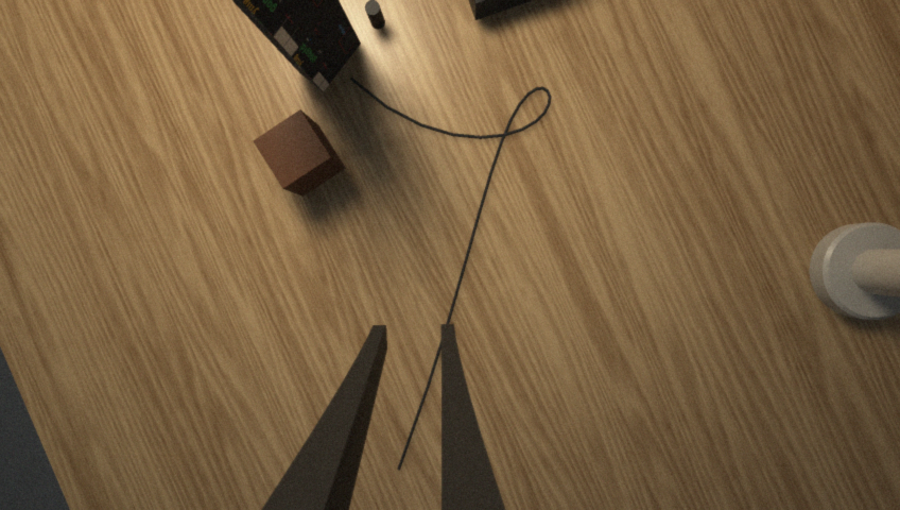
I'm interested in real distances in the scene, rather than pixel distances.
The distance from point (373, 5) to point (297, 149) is 15.5cm.
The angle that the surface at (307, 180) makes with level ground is 89°.
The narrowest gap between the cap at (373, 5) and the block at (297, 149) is 11.2cm.
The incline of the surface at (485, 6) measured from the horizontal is 89°.
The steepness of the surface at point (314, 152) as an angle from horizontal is 0°.
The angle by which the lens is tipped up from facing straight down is 3°.
